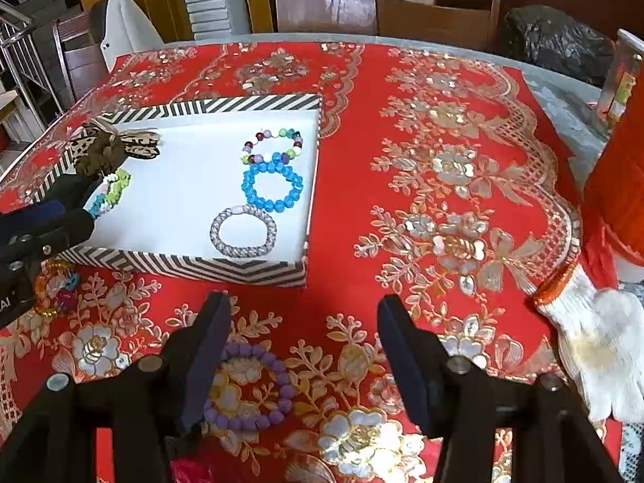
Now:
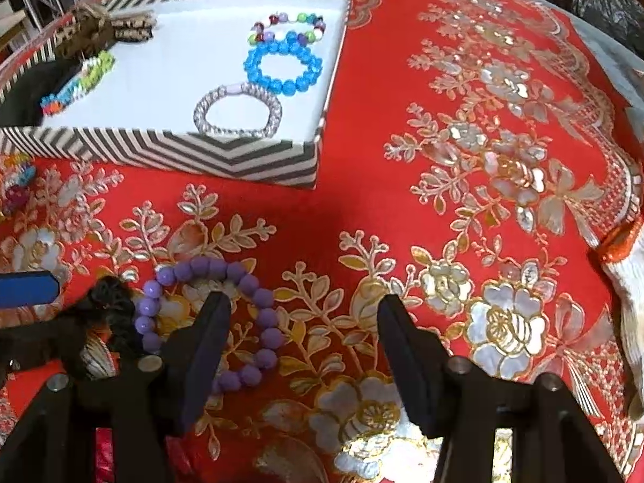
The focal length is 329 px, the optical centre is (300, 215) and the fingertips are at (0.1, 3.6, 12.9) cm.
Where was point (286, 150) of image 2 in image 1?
[284, 267]
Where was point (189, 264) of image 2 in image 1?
[225, 348]
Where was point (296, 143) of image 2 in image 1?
[290, 263]
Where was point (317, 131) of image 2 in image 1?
[304, 251]
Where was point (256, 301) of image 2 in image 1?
[274, 369]
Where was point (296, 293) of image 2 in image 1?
[300, 360]
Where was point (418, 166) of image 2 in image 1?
[380, 259]
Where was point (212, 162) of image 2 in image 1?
[231, 275]
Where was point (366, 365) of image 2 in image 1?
[352, 403]
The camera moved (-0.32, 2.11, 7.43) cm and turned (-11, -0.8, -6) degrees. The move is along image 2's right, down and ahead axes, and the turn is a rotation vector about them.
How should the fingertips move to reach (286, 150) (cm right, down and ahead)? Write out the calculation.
In image 1: (284, 267)
Lens distortion: small
With the camera's turn undone = (284, 267) rotated by (11, 0.8, 6) degrees = (287, 202)
Shift in y = 202 - 150 = 52 px
Pixels from centre = 202 - 215 = -13 px
Depth = (focal length · move down - pixels from centre · move ahead) / shift = (329 · 2.11 - (-13) · 7.43) / 52 = (694.19 - (-96.59)) / 52 = 790.78 / 52 = 15.2 cm
Right of the camera = (x - centre x) · depth / focal length = (286 - 300) · 15.2 / 329 = -0.6 cm
Down from the camera = (y - centre y) · depth / focal length = (150 - 215) · 15.2 / 329 = -3.0 cm
Offset = (right, down, depth) - fingertips = (-0.6, -3.0, 15.2) - (0.1, 3.6, 12.9) = (-0.7, -6.6, 2.3) cm
Between the fingers? no
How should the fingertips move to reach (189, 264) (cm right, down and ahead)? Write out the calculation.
In image 1: (225, 348)
Lens distortion: too large to triangulate
Estimated depth ≈ 15.0 cm
Right of the camera ≈ -5.3 cm
Down from the camera ≈ 2.4 cm
Offset = (right, down, depth) - fingertips = (-5.3, 2.4, 15.0) - (0.1, 3.6, 12.9) = (-5.4, -1.2, 2.1) cm
Between the fingers? no
